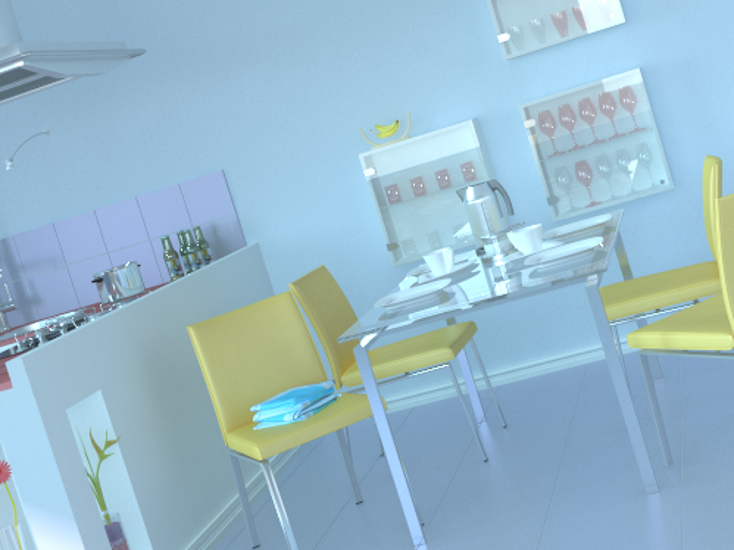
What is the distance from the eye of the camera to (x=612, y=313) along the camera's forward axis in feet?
12.8

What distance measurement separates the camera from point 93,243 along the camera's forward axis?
17.7 feet

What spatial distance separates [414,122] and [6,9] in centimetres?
159

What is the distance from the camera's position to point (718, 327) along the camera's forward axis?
3.21 metres

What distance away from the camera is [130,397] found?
3853 mm

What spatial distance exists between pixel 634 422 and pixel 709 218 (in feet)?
3.26

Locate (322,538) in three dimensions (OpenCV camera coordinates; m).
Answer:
(-0.13, 0.77, 3.83)

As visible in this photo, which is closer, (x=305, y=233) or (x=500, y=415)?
(x=500, y=415)

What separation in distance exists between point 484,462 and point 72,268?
2164 mm

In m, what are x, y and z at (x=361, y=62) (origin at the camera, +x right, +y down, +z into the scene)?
(-0.02, -0.82, 5.01)

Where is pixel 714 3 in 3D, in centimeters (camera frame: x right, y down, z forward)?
(126, -98, 468)

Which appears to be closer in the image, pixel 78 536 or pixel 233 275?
pixel 78 536

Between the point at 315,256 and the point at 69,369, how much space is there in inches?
69.5

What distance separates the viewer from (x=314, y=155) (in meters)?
5.12

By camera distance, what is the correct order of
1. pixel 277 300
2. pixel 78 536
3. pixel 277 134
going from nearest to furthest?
pixel 78 536 < pixel 277 300 < pixel 277 134

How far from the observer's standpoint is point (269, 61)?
509 cm

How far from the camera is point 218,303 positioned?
4.68 m

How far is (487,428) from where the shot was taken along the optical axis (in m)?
4.49

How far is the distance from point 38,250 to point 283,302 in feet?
6.09

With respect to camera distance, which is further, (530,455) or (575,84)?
(575,84)

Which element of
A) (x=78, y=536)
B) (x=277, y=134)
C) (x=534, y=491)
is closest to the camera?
(x=78, y=536)

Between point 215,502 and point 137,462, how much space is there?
19.7 inches

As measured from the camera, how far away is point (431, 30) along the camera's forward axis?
493 centimetres
